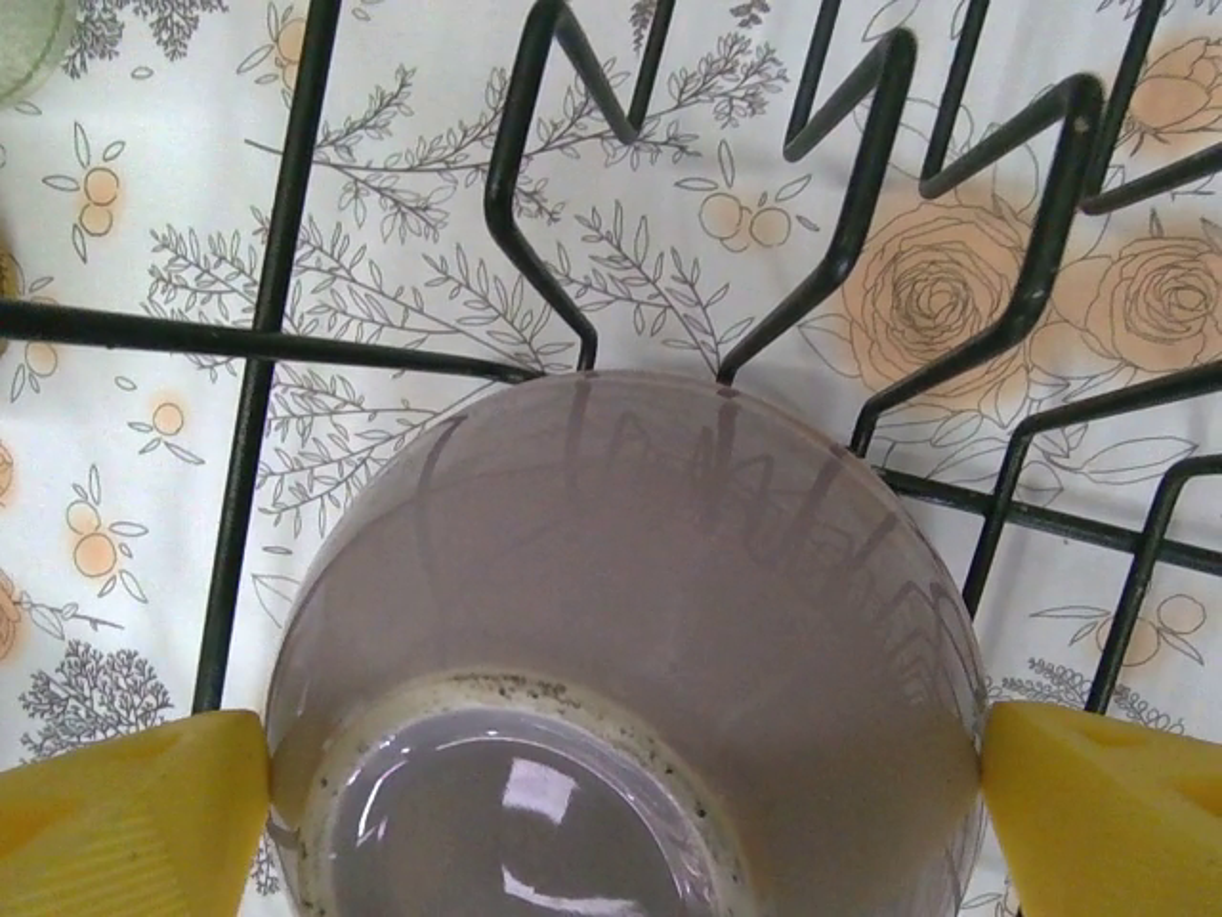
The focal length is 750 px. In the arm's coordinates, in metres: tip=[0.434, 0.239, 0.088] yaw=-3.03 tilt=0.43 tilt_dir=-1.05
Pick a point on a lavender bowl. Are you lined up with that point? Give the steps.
Lavender bowl: at (611, 572)
Going straight down, the gripper lands at: (626, 742)
Gap right in the picture ≈ 0.002 m
Gap up in the picture ≈ 0.025 m
Picture right, in the arm's axes = (cos(yaw), sin(yaw)) = (cos(-3.03), sin(-3.03)) = (-0.994, -0.111)
Picture up, in the arm's axes = (-sin(yaw), cos(yaw)) = (0.111, -0.994)
Move = gap right × picture right + gap up × picture up = 0.002 × (-0.994, -0.111) + 0.025 × (0.111, -0.994) = (0.001, -0.025) m
Goal = tip + move = (0.434, 0.239) + (0.001, -0.025) = (0.435, 0.214) m
Distance to move = √(0.001² + (-0.025)²) = 0.025 m
Lined up (within 0.02 m)? 0.025 ≥ 0.02, so no
